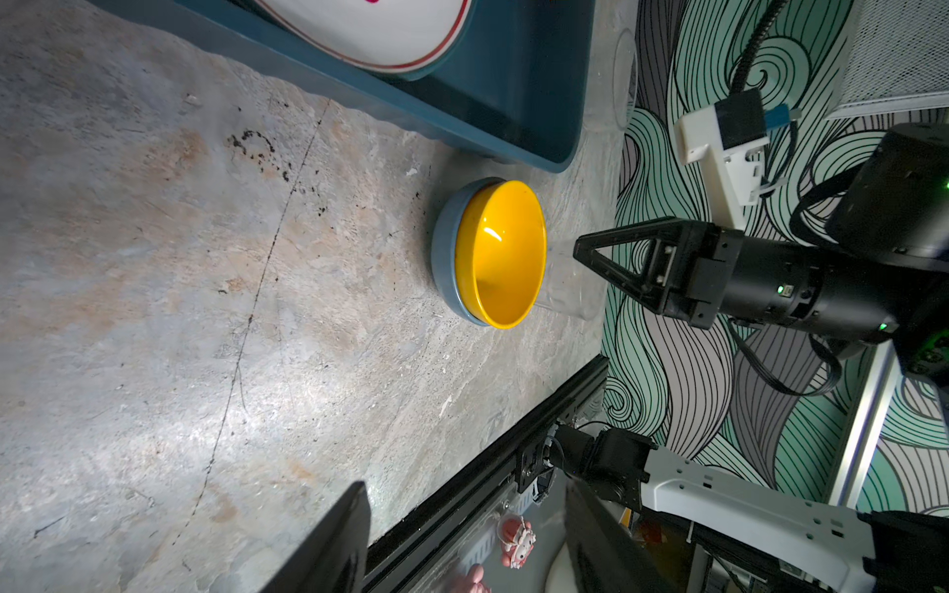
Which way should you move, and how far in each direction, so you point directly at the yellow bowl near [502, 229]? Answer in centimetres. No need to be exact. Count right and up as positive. [4, 1]
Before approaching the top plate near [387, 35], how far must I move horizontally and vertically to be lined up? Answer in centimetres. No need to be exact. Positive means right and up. [-4, 13]
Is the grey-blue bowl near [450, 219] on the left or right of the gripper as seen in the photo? left
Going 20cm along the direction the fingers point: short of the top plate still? no
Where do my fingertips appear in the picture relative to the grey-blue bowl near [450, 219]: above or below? below
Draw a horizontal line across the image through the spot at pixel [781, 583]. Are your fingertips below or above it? above
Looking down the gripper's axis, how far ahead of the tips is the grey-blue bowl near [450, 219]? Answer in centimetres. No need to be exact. 19
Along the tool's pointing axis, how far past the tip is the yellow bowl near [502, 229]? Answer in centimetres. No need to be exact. 24
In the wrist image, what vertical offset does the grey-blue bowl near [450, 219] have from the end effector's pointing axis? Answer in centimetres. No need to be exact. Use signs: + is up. 3
